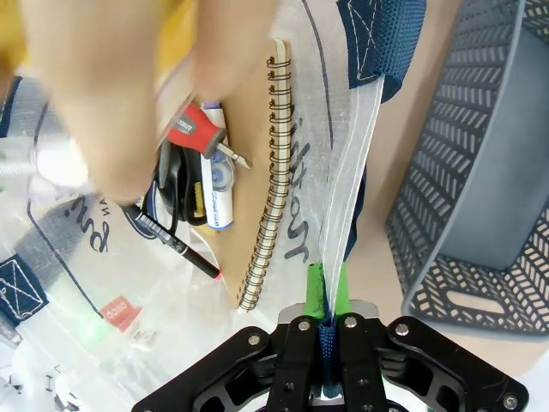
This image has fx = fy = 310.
For the surface at column 261, row 357 versus the surface at column 386, row 248, the deeper object is the surface at column 386, row 248.
For the surface at column 403, row 155 versus the surface at column 370, row 398, the deeper object is the surface at column 403, row 155.
For the surface at column 432, row 384 versus the surface at column 325, row 317, the deeper object is the surface at column 325, row 317.
From where the picture was taken, the surface at column 286, row 111 is about 13.0 centimeters away.
